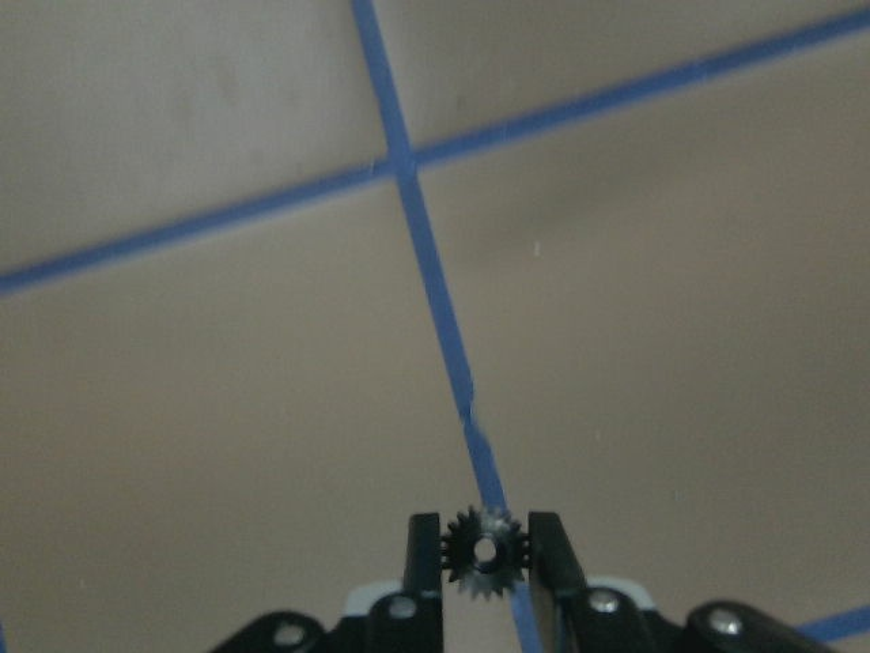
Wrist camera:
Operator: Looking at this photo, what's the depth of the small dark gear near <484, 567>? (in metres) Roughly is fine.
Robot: 0.14 metres
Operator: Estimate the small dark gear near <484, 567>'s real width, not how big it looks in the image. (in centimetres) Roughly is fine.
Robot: 2 centimetres
